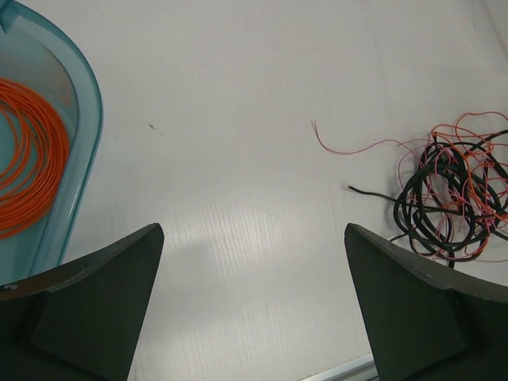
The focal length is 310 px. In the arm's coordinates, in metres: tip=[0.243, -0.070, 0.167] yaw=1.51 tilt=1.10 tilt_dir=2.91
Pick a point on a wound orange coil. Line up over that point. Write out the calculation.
Wound orange coil: pixel (24, 159)
Where the gripper would land: (201, 243)
Gap right in the picture ≈ -0.151 m
Gap up in the picture ≈ 0.066 m
Picture right, in the arm's axes = (cos(yaw), sin(yaw)) = (cos(1.51), sin(1.51)) = (0.061, 0.998)
Picture up, in the arm's axes = (-sin(yaw), cos(yaw)) = (-0.998, 0.061)
Move = gap right · picture right + gap up · picture up = -0.151 · (0.061, 0.998) + 0.066 · (-0.998, 0.061) = (-0.075, -0.147) m
Target = tip + move = (0.243, -0.070) + (-0.075, -0.147) = (0.168, -0.217) m
Length of the move = √((-0.075)² + (-0.147)²) = 0.165 m
Lined up already (within 0.02 m)? 0.165 ≥ 0.02, so no
